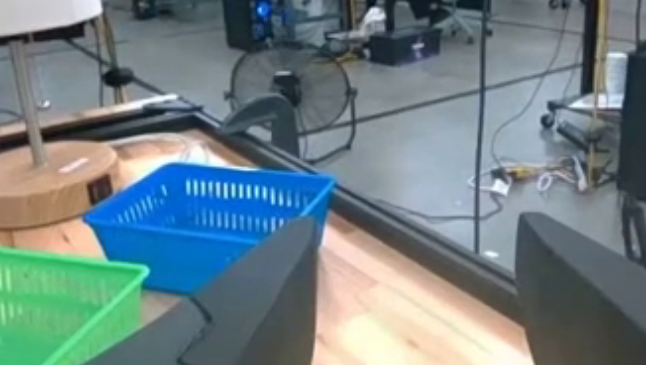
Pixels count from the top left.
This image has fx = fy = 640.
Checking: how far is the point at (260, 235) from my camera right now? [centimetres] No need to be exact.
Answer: approx. 52 cm
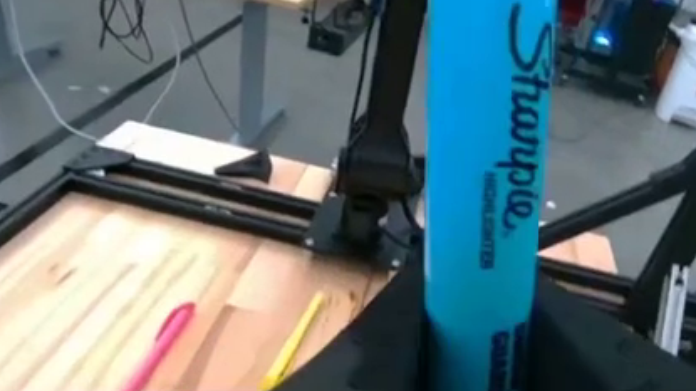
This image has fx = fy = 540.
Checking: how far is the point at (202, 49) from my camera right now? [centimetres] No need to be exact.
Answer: approx. 319 cm
